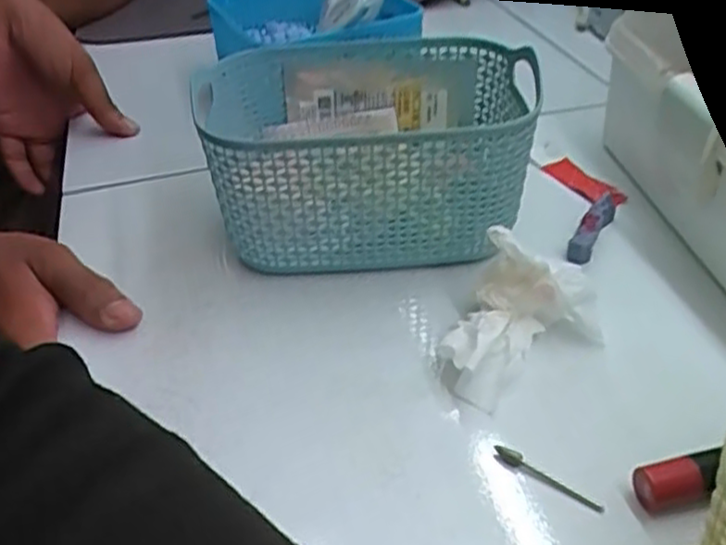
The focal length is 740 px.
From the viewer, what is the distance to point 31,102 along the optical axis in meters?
0.52

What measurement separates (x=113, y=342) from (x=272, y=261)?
85 mm

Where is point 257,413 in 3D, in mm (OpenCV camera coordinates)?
(-46, 62, 327)

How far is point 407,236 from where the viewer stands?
1.204ft

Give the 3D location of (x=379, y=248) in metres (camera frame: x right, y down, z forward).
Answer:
(0.008, -0.012, 0.370)

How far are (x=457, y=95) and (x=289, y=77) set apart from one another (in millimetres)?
98

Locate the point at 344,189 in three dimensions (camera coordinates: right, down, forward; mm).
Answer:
(-8, -39, 346)

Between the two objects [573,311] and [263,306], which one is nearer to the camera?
[573,311]

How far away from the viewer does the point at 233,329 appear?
361 millimetres

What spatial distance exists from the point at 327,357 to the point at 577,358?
0.376 ft

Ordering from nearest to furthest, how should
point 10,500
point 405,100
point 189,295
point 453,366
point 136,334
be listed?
point 10,500, point 453,366, point 136,334, point 189,295, point 405,100

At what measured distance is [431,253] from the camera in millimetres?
376

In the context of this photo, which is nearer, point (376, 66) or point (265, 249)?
point (265, 249)

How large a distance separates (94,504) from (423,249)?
21.5cm

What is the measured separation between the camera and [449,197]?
0.35m

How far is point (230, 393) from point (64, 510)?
0.450 ft

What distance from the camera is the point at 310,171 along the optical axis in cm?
33.8

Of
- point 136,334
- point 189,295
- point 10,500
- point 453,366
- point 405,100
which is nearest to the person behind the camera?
point 10,500

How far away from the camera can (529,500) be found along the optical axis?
27.5 centimetres

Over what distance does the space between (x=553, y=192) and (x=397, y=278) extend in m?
0.15

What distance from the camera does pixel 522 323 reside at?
335 millimetres

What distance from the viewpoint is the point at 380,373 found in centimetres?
33.1

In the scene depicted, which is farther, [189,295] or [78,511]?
[189,295]
